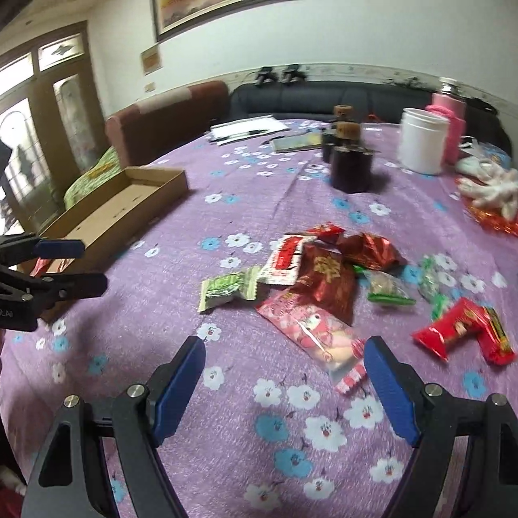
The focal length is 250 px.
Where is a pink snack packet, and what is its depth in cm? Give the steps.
Pixel: (330, 342)
Edge pixels: (303, 350), (336, 317)
Size in the image = sqrt((336 - 303)^2 + (350 - 317)^2) = 47 px
True size: about 3.2 cm
Distance from the camera = focal length * true size / size in the image = 250 * 3.2 / 47 = 17.0 cm
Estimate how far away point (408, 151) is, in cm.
35.3
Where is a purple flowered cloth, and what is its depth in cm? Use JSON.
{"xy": [267, 445], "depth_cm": 12.4}
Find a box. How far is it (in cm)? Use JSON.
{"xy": [119, 208], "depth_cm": 35.5}
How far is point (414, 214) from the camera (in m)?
0.27
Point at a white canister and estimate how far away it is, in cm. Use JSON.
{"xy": [424, 130], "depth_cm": 30.7}
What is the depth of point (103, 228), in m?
0.32
